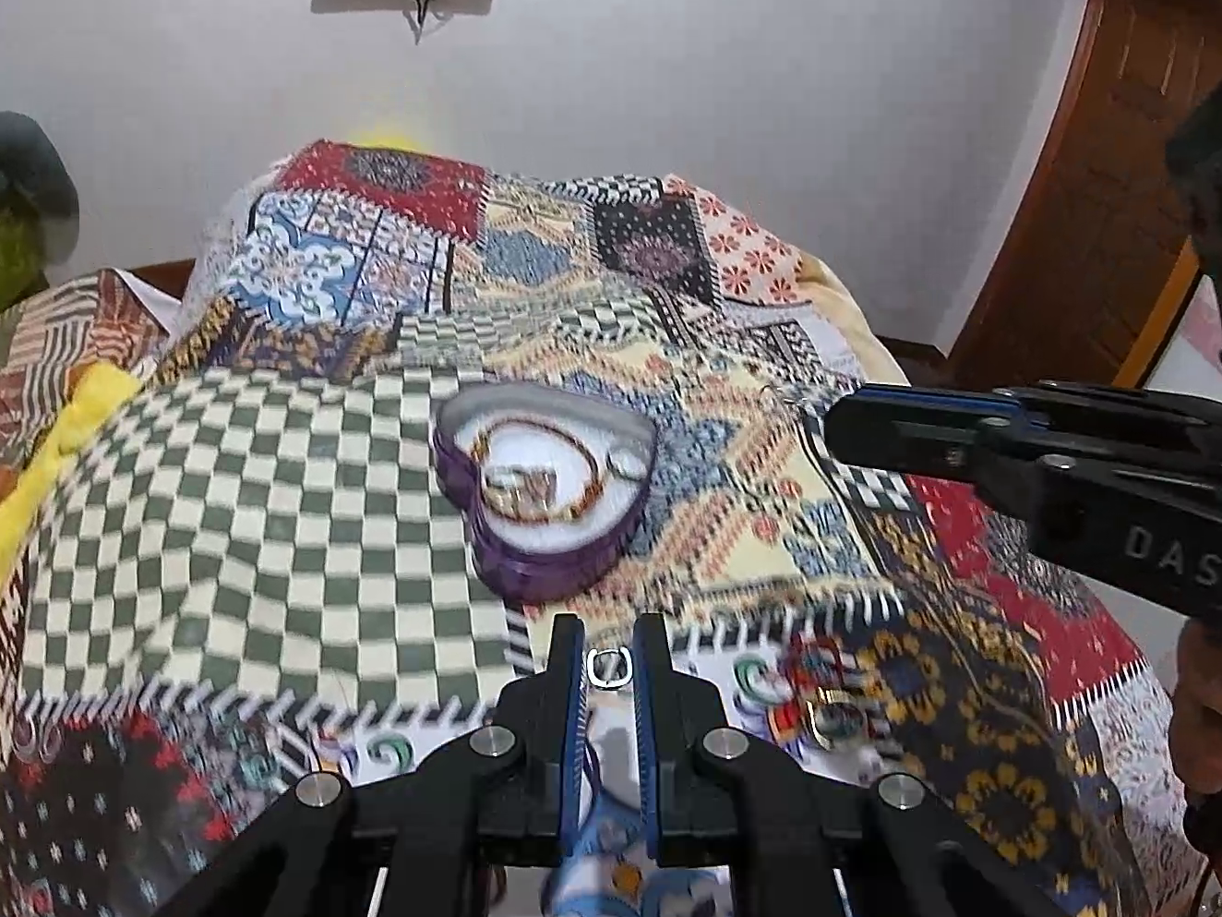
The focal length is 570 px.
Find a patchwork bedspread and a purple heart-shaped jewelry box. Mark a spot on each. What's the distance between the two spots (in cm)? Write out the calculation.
Patchwork bedspread: pixel (244, 597), depth ≈ 18.0 cm
Purple heart-shaped jewelry box: pixel (521, 572), depth ≈ 21.8 cm
Difference across the image ≈ 10.5 cm
Depth difference = 21.8 − 18.0 = 3.8 cm
Distance = √(difference across the image² + depth difference²) = √(10.5² + 3.8²) = 11.2 cm
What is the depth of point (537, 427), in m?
0.262
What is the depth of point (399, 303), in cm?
44.1
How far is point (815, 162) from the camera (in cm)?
140.2
